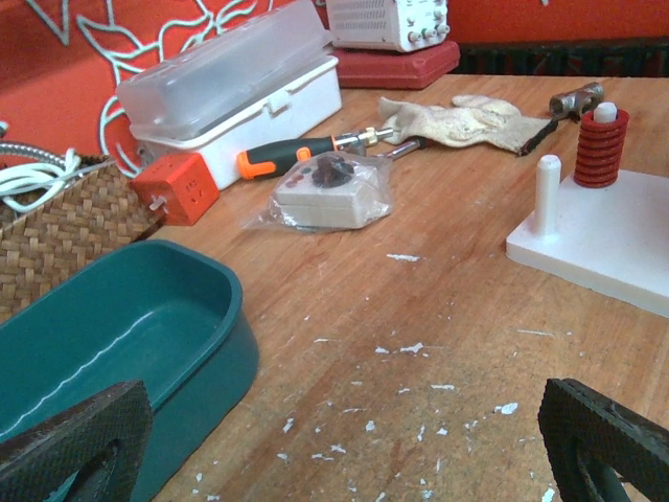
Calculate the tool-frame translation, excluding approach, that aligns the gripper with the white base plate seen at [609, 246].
17.3 cm to the right, then 3.7 cm down.

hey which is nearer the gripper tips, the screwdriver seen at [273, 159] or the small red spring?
The small red spring.

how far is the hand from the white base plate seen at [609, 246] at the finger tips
24.6 cm.

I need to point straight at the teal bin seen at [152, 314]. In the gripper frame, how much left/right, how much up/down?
16.0 cm to the left, then 11.7 cm down.

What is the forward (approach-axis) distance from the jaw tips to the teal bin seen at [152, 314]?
20.9 cm.

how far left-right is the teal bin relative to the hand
16.0 cm to the left.

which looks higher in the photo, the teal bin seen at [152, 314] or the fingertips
The teal bin seen at [152, 314].

